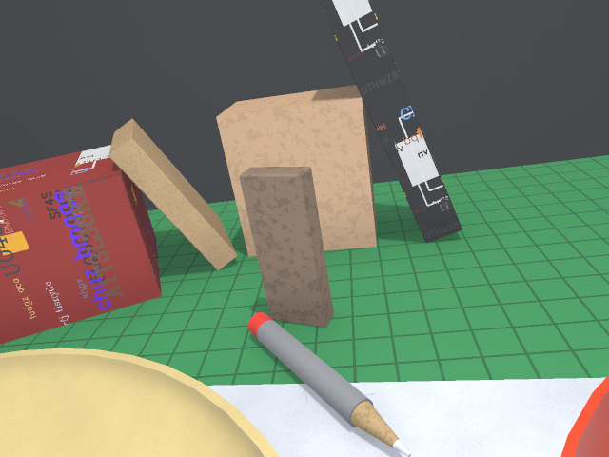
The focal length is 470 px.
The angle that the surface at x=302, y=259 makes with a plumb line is 0 deg.
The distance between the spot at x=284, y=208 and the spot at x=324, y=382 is 2.8 inches.
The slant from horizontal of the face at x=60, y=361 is 79 deg.
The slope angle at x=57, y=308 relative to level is 90 deg.
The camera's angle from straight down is 65 deg.
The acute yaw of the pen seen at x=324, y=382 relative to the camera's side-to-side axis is 55 deg.
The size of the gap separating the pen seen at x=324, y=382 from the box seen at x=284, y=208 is 0.2 inches.
